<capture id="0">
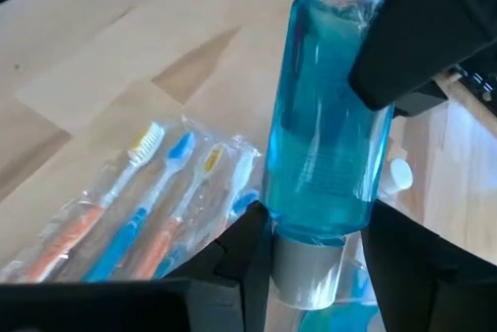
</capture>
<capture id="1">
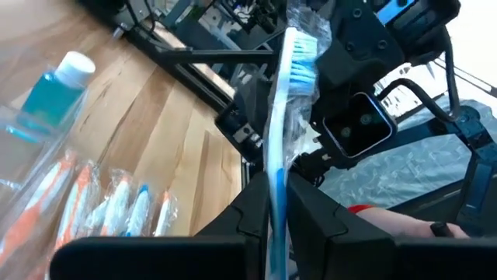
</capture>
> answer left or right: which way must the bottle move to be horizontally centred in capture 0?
left
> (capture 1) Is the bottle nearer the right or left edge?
left
